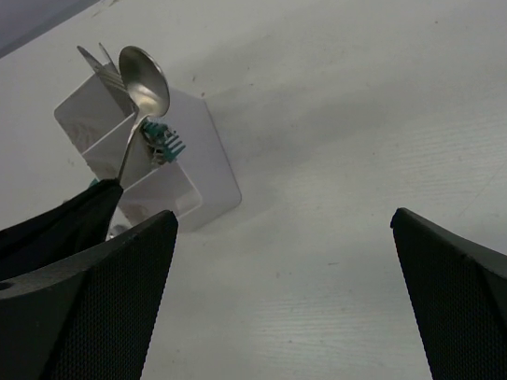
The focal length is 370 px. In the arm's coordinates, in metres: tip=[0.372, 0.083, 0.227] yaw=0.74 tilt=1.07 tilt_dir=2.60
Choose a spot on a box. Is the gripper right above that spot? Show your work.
Box: pixel (202, 169)
Spot straight below the gripper: (396, 208)
Gap right in the image ≈ -0.184 m
Gap up in the image ≈ 0.040 m
Image right, in the arm's axes = (cos(yaw), sin(yaw)) = (cos(0.74), sin(0.74)) = (0.738, 0.674)
Image up, in the arm's axes = (-sin(yaw), cos(yaw)) = (-0.674, 0.738)
Move = gap right * image right + gap up * image up = -0.184 * (0.738, 0.674) + 0.040 * (-0.674, 0.738) = (-0.163, -0.094) m
New position = tip + move = (0.372, 0.083) + (-0.163, -0.094) = (0.209, -0.011) m
Distance to move = sqrt((-0.163)^2 + (-0.094)^2) = 0.188 m
Lined up (within 0.02 m)? 0.188 >= 0.02, so no
